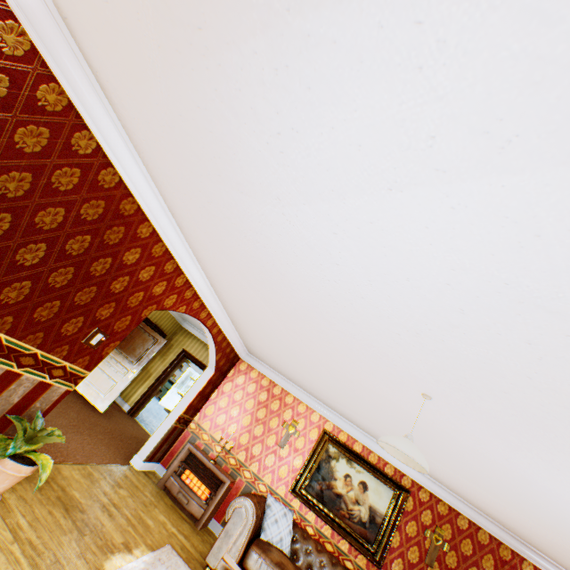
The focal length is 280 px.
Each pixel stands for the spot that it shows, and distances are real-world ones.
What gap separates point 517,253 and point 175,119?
7.35 feet

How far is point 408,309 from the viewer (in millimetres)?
2072

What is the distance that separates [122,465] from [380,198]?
6.50 m

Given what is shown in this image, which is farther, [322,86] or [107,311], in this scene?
[107,311]

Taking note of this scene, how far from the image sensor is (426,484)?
566 cm

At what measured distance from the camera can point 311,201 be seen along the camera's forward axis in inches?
72.3

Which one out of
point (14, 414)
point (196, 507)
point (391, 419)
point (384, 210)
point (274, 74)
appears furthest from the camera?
point (196, 507)

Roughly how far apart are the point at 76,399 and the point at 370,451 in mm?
6817

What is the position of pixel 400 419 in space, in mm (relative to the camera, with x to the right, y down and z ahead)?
(1646, 1912, 4066)

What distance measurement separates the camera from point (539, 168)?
102 centimetres

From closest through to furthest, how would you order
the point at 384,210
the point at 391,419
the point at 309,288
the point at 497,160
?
the point at 497,160, the point at 384,210, the point at 309,288, the point at 391,419

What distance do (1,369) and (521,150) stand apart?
4.16m

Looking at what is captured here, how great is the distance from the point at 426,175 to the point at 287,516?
613 cm

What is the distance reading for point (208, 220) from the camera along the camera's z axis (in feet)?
9.64

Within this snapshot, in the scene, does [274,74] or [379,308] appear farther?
[379,308]

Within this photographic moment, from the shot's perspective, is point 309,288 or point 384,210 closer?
point 384,210

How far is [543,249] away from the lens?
3.98 ft

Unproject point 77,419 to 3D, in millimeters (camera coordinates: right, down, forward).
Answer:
(-4179, 2711, 5727)

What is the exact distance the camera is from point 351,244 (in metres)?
1.91

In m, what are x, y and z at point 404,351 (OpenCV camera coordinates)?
(1.07, 0.59, 2.55)

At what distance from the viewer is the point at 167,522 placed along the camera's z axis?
4.70 m

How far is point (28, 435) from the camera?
9.31 feet

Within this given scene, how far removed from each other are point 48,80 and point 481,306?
3363mm
